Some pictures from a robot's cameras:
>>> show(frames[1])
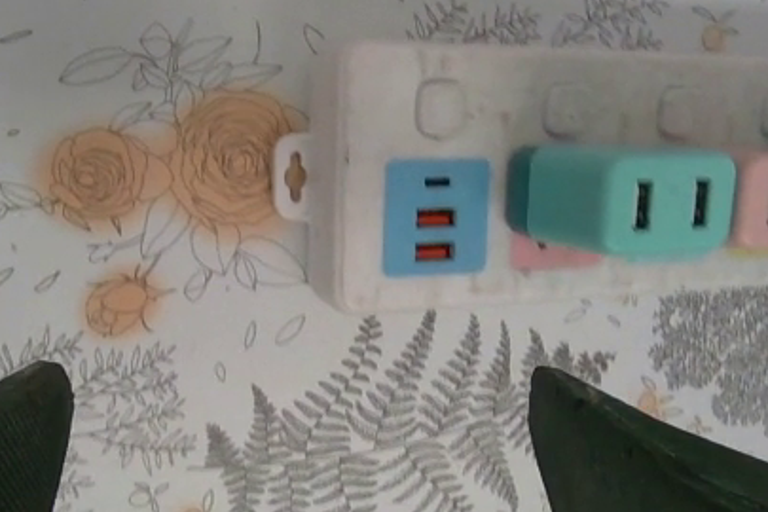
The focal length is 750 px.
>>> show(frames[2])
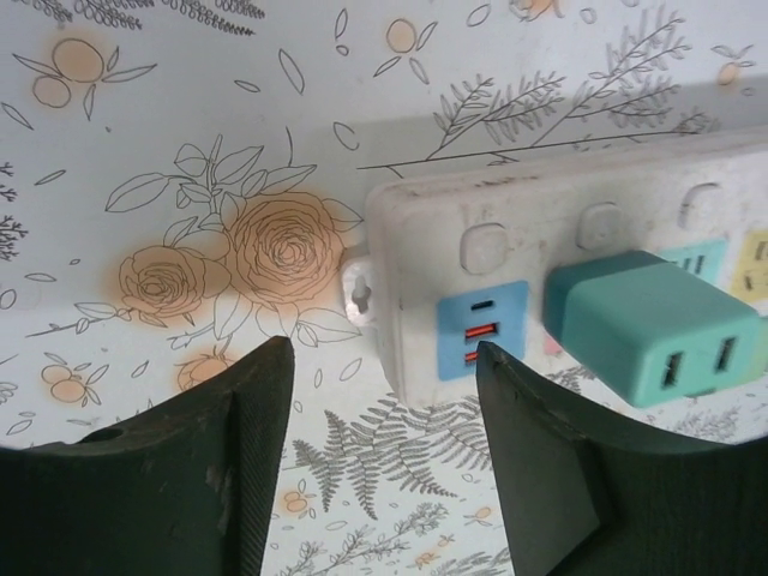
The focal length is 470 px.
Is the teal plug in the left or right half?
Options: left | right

right

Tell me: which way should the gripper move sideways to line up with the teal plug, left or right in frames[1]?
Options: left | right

right

